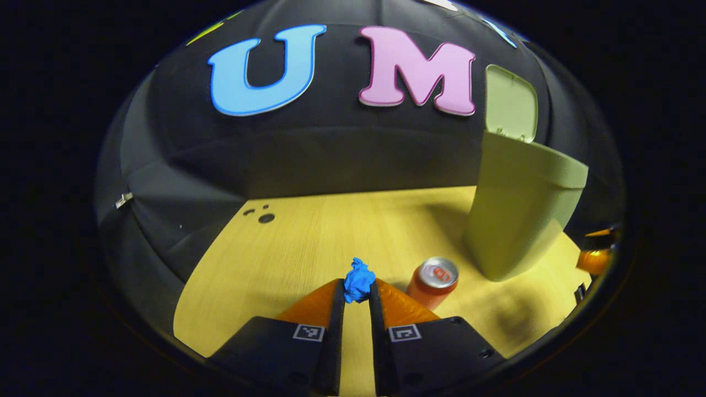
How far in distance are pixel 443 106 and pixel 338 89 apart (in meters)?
0.29

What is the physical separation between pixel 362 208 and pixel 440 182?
307mm

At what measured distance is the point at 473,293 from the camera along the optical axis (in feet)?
0.77

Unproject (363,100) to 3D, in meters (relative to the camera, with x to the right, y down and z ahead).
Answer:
(0.024, -0.300, 0.375)

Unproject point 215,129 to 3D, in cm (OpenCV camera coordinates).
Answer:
(-40.4, -25.0, 35.3)

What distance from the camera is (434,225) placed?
0.43m

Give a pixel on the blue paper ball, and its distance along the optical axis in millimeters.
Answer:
[359, 280], 129 millimeters

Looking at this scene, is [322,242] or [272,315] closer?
[272,315]

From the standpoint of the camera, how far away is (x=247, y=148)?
0.42 meters

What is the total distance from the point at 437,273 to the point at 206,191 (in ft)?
2.32

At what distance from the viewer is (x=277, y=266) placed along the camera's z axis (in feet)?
1.07

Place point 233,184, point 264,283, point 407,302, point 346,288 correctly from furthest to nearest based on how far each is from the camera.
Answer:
point 233,184, point 264,283, point 346,288, point 407,302

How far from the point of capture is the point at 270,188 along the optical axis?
0.53 metres

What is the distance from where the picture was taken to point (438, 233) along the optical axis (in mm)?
401

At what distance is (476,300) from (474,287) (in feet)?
0.11

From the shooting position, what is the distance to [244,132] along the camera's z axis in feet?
1.26

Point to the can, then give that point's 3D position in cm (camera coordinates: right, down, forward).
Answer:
(433, 280), at (9.1, 9.9, 17.0)

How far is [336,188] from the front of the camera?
0.56 metres
